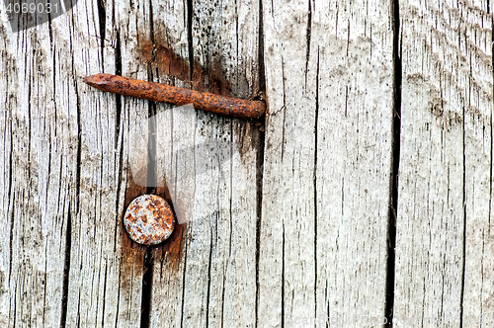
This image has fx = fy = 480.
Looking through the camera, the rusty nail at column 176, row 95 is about 11 cm away.
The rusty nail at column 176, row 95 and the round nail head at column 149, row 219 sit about 3 cm from each other.
